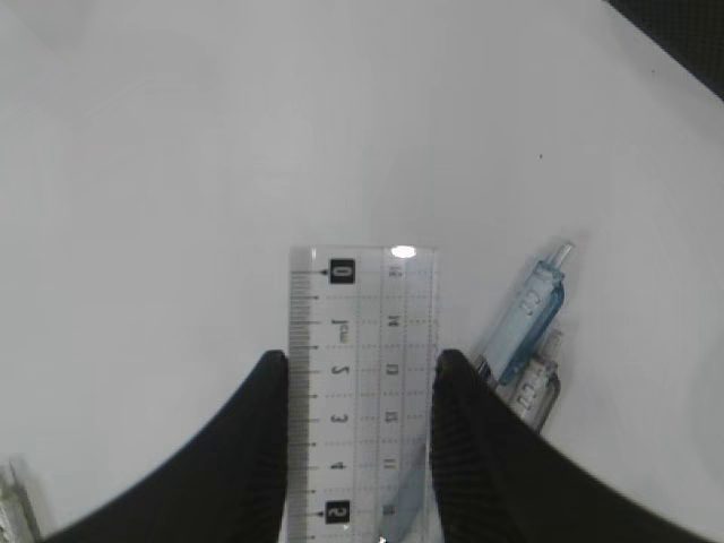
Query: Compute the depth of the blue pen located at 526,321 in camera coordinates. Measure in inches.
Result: Approximately 8.0 inches.
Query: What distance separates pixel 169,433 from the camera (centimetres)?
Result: Approximately 23.3 centimetres.
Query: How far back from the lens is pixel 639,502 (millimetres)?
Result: Approximately 216 millimetres.
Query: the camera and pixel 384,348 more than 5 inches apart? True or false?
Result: False.
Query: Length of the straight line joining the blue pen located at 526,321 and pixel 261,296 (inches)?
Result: Approximately 4.0 inches.
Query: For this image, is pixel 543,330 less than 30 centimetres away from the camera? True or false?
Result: True.
